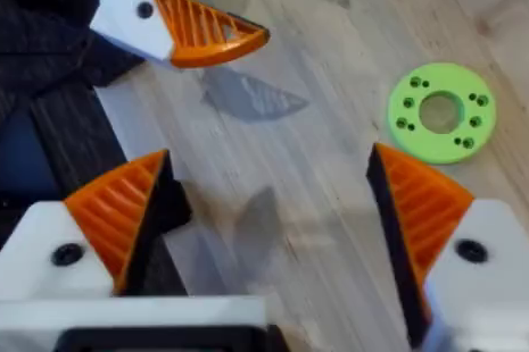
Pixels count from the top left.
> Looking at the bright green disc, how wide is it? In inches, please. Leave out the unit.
3.5
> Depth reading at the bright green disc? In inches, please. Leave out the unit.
14.3
